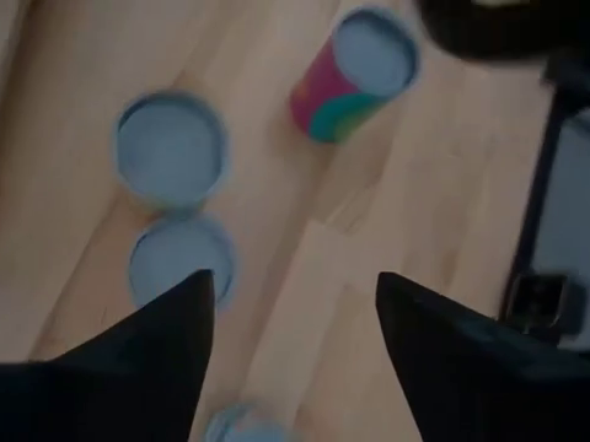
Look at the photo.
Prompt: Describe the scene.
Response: A wooden surface is seen from above with several round, grey-topped containers on it, one with pink and teal sides. Two dark gripper fingers reach in from the bottom, and there are dark objects along the right side.

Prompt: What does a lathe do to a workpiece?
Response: Spins it for shaping.

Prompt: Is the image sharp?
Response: No, it is blurry and rather dark.

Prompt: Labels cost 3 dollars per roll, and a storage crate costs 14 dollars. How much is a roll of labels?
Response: 3 dollars

Prompt: Is the separation between the pink-and-teal tin at (350, 76) and the camera under 10 cm? True or false?
Response: false

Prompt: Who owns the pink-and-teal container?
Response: Can't tell from the photo.

